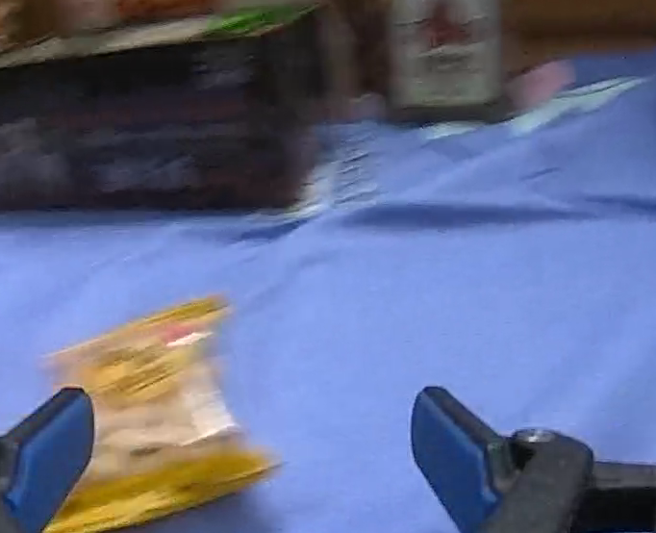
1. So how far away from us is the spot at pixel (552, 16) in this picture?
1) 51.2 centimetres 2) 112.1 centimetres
1) 51.2 centimetres
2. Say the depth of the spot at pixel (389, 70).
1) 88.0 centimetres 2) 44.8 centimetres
2) 44.8 centimetres
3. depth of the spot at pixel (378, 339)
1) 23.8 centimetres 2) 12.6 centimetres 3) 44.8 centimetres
1) 23.8 centimetres
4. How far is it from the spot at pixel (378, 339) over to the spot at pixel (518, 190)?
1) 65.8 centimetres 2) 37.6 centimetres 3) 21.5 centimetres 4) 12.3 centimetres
4) 12.3 centimetres
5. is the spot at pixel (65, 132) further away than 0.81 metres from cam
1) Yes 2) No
2) No
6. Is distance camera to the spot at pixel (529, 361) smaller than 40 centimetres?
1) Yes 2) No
1) Yes
